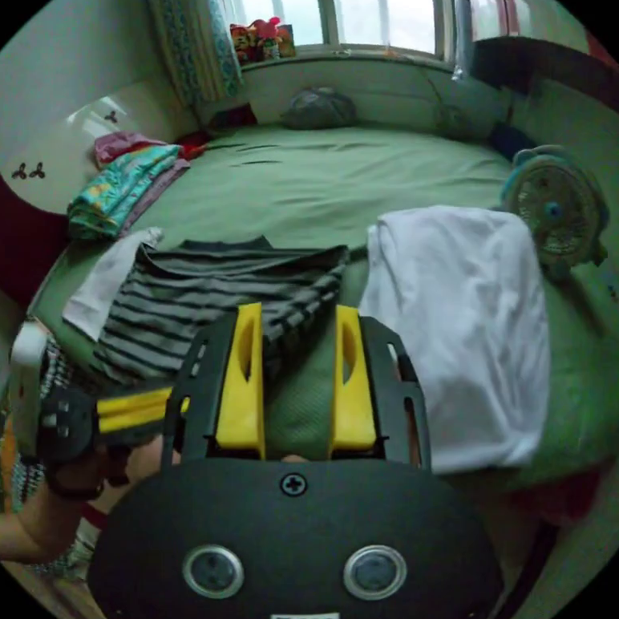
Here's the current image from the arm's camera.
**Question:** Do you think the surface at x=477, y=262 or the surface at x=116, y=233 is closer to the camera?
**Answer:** surface at x=477, y=262

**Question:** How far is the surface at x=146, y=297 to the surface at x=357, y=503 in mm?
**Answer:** 537

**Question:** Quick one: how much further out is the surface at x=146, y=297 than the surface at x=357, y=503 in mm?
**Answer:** 379

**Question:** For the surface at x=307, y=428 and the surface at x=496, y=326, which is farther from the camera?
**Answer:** surface at x=307, y=428

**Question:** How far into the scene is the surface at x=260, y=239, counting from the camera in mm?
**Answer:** 471

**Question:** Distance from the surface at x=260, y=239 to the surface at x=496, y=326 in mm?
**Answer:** 450

